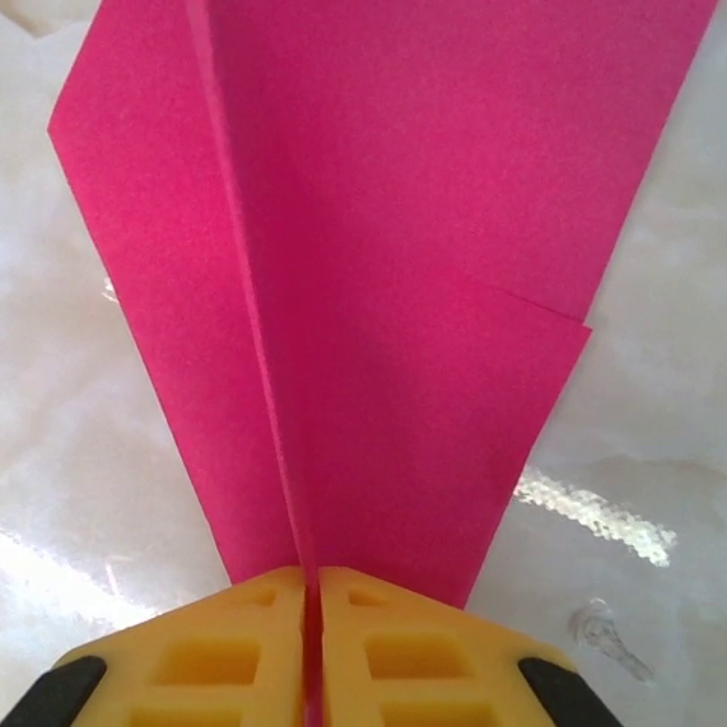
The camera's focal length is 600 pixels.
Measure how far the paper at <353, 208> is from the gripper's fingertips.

6.1 cm

